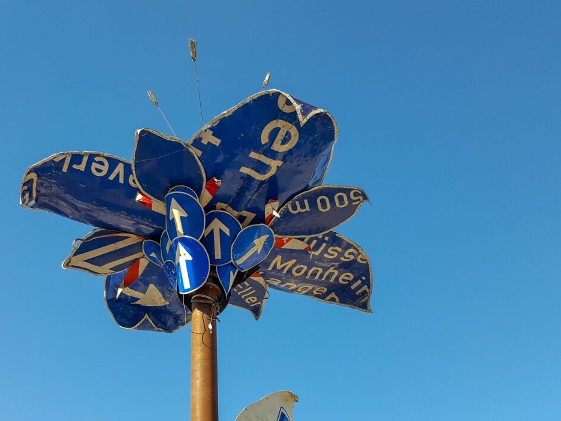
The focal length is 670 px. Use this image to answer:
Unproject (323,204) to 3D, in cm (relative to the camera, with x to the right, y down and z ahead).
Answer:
(82, -12, 1266)

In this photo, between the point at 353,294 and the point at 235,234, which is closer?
the point at 235,234

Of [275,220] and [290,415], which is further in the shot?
[275,220]

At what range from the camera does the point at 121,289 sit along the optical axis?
13925mm

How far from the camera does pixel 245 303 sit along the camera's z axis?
14933mm

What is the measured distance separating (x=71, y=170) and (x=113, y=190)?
30.8 inches

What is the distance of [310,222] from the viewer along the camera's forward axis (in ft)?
42.2

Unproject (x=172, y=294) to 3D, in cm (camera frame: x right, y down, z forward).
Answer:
(-232, 180, 1438)

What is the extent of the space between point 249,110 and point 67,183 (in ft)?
11.0

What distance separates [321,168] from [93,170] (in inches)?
158

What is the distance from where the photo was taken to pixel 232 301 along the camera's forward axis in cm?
1493

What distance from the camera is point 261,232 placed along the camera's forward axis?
1215 centimetres

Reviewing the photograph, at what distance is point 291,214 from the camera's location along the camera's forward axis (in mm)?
12572

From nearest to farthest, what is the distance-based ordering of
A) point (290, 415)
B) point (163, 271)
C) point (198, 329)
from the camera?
point (290, 415) → point (198, 329) → point (163, 271)

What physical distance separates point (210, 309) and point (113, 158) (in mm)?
3088

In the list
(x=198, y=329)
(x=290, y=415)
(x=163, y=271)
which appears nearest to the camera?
(x=290, y=415)

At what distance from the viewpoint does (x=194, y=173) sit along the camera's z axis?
11.5 m

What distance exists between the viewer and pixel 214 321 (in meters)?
11.5

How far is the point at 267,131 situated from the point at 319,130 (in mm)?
898

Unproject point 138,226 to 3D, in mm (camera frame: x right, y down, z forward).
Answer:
(-2597, 302, 12226)

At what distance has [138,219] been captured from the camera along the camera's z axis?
1202cm

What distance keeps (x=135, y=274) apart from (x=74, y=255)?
5.23 ft

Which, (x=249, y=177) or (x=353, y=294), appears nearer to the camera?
(x=249, y=177)
